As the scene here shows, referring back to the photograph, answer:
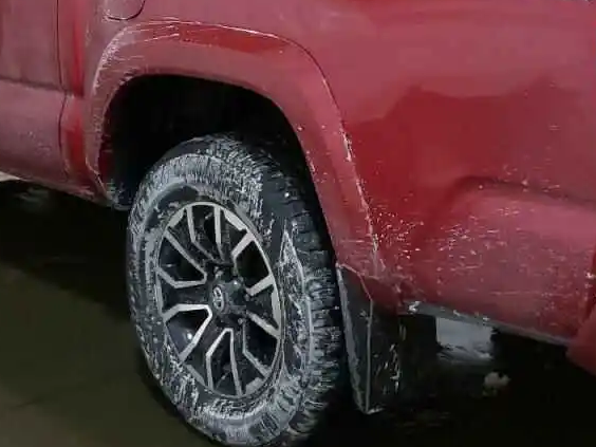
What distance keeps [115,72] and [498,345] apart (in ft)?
4.88

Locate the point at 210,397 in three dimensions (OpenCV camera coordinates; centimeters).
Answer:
(-22, 44, 252)

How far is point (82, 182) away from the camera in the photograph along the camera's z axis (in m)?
2.80

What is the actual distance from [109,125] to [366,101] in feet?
3.02

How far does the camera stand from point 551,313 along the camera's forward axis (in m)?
1.77

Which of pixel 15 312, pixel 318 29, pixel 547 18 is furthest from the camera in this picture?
pixel 15 312

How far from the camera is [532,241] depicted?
5.76 ft

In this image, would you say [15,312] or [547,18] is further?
[15,312]

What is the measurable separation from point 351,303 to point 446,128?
479mm

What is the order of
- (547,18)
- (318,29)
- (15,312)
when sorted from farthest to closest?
(15,312), (318,29), (547,18)

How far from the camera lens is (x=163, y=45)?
7.59 ft

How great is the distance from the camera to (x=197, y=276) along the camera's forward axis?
2547 mm

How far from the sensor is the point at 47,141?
2.82 metres

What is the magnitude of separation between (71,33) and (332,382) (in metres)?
1.19

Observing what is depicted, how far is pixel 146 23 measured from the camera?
2380 mm

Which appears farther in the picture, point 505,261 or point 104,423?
point 104,423

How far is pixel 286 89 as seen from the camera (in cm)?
205

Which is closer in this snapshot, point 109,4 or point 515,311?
point 515,311

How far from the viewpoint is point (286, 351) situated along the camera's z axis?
89.6 inches

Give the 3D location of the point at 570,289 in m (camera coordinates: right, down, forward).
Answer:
(0.48, 0.12, 1.72)

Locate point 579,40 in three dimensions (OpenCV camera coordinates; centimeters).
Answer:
(47, -31, 160)

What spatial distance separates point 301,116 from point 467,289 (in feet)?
1.62

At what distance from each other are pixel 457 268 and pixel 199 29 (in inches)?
32.7
